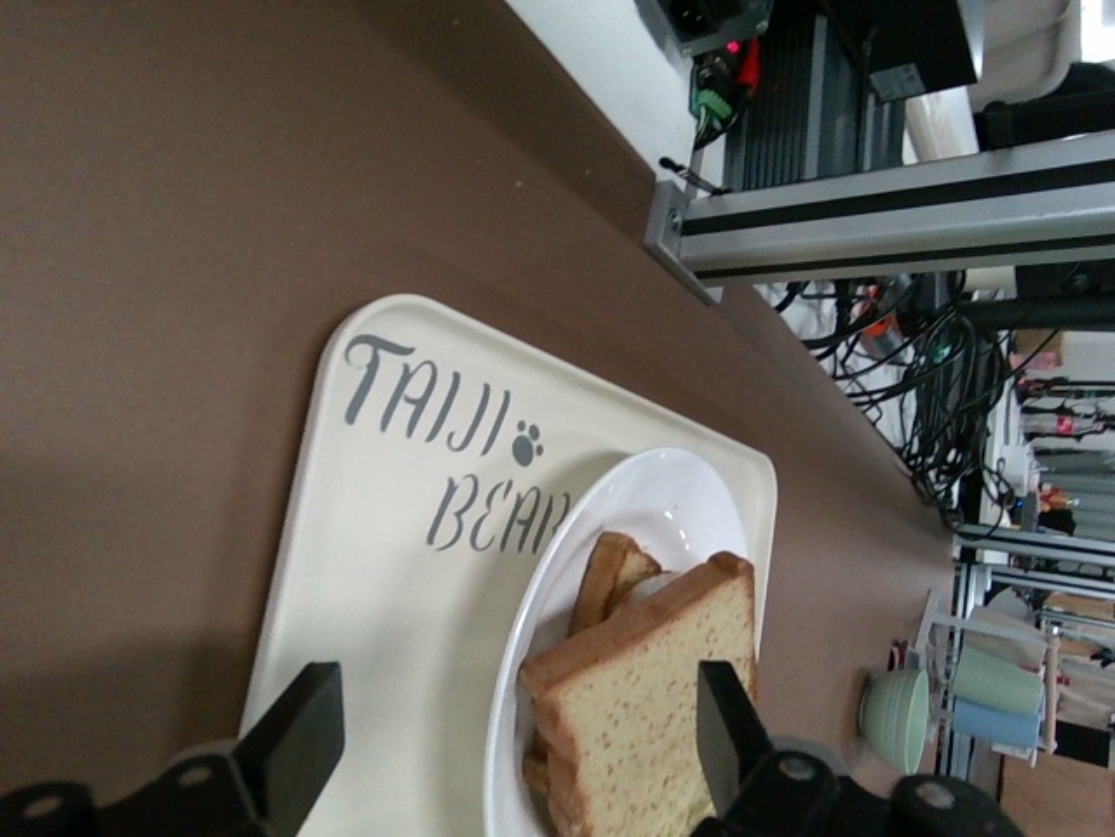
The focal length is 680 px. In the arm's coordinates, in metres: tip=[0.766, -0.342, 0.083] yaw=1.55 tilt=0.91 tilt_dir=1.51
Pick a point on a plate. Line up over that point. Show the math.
Plate: at (664, 496)
Where the gripper would land: (321, 603)
Gap right in the picture ≈ 0.182 m
Gap up in the picture ≈ 0.004 m
Picture right, in the arm's axes = (cos(yaw), sin(yaw)) = (cos(1.55), sin(1.55)) = (0.021, 1.000)
Picture up, in the arm's axes = (-sin(yaw), cos(yaw)) = (-1.000, 0.021)
Move = gap right * picture right + gap up * picture up = 0.182 * (0.021, 1.000) + 0.004 * (-1.000, 0.021) = (0.000, 0.182) m
Target = tip + move = (0.766, -0.342) + (0.000, 0.182) = (0.766, -0.160) m
Distance to move = sqrt(0.000^2 + 0.182^2) = 0.182 m
Already lined up (within 0.02 m)? 0.182 >= 0.02, so no
